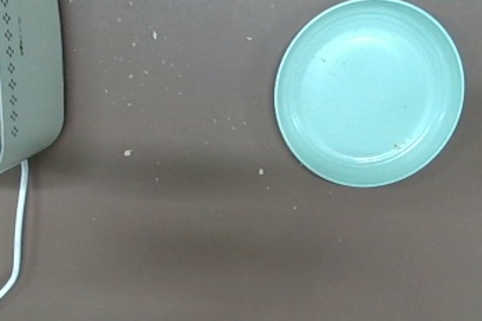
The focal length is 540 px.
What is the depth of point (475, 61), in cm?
56.9
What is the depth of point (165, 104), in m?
0.587
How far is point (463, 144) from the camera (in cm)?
59.3
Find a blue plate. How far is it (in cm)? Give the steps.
Location: (370, 78)
Edge pixels: (300, 160), (438, 22)
Apparent span = sqrt((438 - 300)^2 + (160 - 22)^2) = 195 px
Physical span ≈ 19.8 cm
Distance from the camera = focal length * physical span / apparent span = 540 * 19.8 / 195 = 54.8 cm
